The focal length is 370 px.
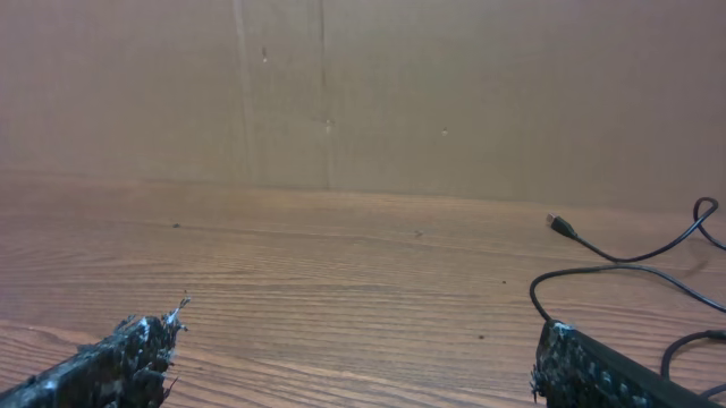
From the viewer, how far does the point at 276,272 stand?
438mm

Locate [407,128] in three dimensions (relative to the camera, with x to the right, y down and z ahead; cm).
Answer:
(7.7, -11.9, 59.7)

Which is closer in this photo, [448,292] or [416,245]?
[448,292]

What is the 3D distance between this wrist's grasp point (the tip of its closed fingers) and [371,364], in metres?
0.244

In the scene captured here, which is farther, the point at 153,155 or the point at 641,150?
the point at 153,155

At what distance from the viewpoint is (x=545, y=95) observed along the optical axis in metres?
0.539

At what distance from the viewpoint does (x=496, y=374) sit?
30.2 cm

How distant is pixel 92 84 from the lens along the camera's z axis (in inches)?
26.39

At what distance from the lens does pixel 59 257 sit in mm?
474

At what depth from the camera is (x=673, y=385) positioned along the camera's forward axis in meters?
0.062

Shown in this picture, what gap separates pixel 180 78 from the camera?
0.634 m

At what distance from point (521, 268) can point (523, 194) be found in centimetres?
20.5

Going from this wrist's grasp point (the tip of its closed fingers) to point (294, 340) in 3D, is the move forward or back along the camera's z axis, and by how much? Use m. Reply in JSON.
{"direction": "forward", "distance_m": 0.246}

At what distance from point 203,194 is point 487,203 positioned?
0.488m

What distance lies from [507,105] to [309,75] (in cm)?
31.3

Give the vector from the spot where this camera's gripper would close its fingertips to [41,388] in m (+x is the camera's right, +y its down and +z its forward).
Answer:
(-0.052, -0.004, -0.035)

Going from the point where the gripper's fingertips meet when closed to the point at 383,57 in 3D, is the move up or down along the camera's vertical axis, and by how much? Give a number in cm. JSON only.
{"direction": "up", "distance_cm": 25.6}

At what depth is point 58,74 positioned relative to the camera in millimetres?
675

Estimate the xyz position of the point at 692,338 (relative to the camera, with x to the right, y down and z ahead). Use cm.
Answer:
(30.2, 12.4, 33.2)

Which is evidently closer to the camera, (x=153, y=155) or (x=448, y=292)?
(x=448, y=292)

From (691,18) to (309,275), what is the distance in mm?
584

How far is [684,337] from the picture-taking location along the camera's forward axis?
1.098 feet

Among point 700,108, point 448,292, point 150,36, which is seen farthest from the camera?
point 150,36

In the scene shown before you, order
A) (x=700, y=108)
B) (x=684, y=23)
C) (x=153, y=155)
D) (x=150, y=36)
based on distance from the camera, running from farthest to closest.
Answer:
(x=153, y=155) > (x=150, y=36) > (x=700, y=108) > (x=684, y=23)

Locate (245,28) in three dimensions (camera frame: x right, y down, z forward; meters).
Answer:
(-0.182, -0.275, 0.581)

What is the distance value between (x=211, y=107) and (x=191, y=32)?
0.399 feet

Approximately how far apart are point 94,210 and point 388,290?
51.5cm
